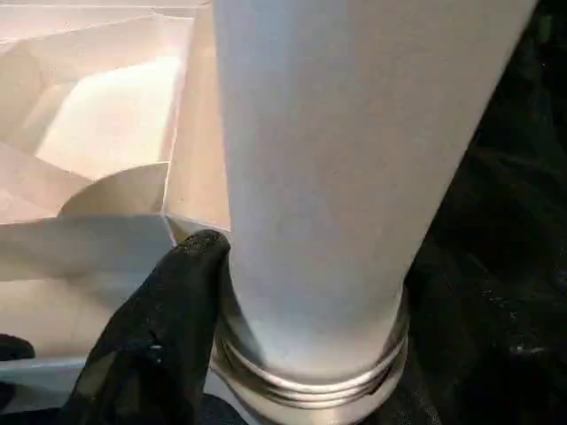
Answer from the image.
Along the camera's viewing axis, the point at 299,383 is 8 centimetres out.
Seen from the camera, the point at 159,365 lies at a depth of 6 centimetres.
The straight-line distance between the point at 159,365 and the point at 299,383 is 3 centimetres.
